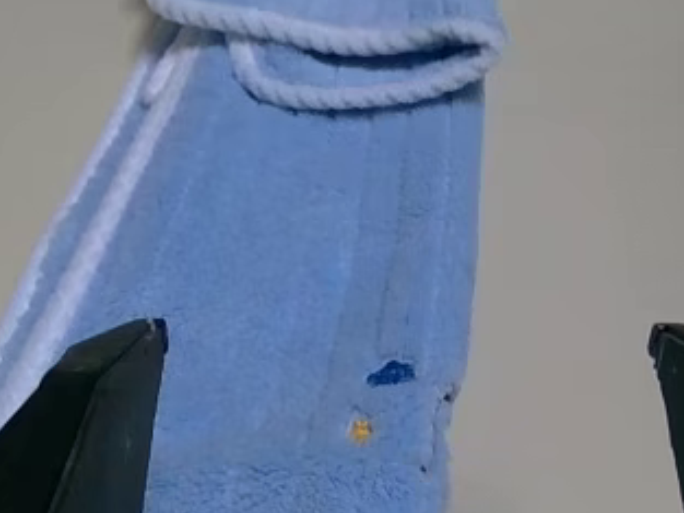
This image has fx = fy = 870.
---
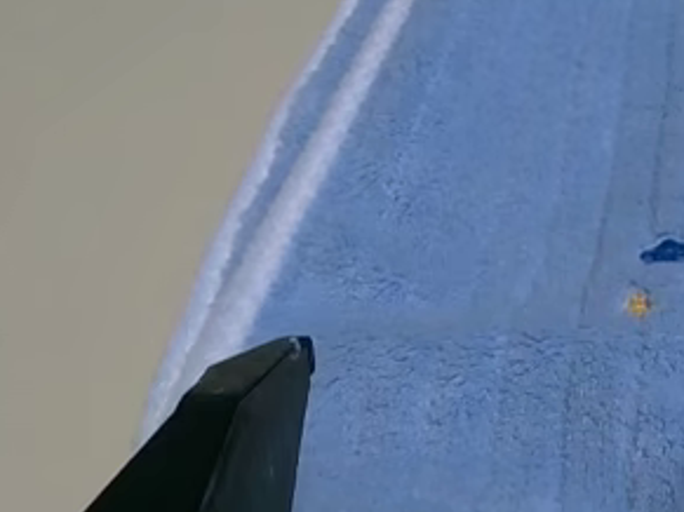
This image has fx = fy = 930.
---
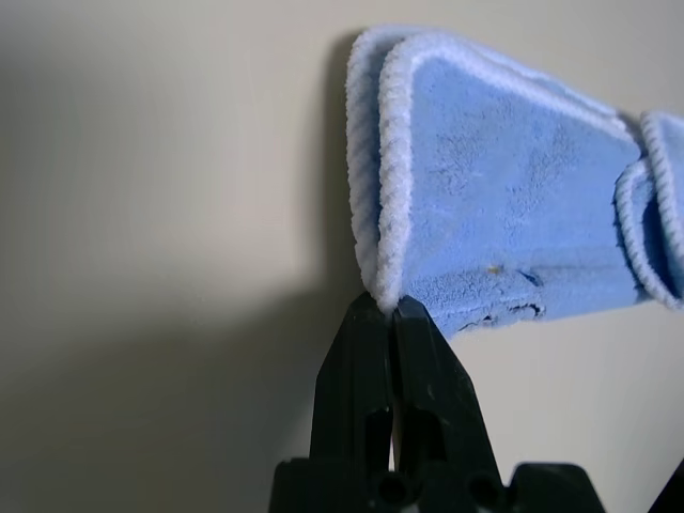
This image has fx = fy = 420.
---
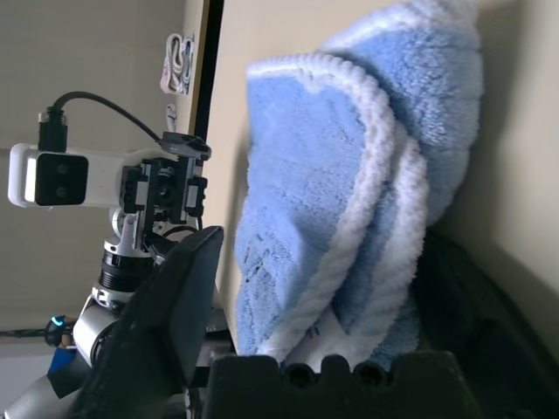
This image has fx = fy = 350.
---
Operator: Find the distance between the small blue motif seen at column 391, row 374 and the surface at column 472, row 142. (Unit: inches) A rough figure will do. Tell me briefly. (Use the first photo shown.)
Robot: Looks like 4 in.
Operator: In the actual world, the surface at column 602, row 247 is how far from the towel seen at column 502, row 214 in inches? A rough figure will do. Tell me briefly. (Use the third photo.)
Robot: roughly 3 in
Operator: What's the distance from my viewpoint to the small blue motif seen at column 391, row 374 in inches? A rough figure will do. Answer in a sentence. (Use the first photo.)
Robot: I'd estimate 8 in.
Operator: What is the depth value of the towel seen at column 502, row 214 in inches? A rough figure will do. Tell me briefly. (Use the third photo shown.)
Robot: 6 in from the camera.
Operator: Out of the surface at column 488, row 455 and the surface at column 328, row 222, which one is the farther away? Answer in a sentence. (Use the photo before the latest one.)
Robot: The surface at column 328, row 222 is the farther one.
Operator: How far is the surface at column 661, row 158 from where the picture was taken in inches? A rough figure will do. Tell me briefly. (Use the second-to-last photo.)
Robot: 8 in.
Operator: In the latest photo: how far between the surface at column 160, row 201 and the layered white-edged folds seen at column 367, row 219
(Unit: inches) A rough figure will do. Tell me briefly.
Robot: 9 in or so.
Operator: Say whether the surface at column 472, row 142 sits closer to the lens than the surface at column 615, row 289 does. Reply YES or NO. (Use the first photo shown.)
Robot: NO
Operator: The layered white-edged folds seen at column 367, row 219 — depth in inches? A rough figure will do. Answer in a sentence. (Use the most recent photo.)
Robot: It's roughly 4 in from the lens.
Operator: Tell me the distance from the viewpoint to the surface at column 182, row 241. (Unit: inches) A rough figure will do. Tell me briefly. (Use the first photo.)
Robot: 9 in from the camera.
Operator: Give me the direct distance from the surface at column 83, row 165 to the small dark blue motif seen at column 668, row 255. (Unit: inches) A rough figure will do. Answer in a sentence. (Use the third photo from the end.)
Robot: I'd say 5 in.
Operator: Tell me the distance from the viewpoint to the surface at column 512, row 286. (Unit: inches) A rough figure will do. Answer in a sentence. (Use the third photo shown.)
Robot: Its depth is about 6 in.
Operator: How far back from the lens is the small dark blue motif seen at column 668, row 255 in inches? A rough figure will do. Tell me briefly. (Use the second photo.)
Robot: Maybe 8 in.
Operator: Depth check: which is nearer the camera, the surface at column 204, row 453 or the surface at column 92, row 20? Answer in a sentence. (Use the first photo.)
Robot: The surface at column 204, row 453 is closer to the camera.
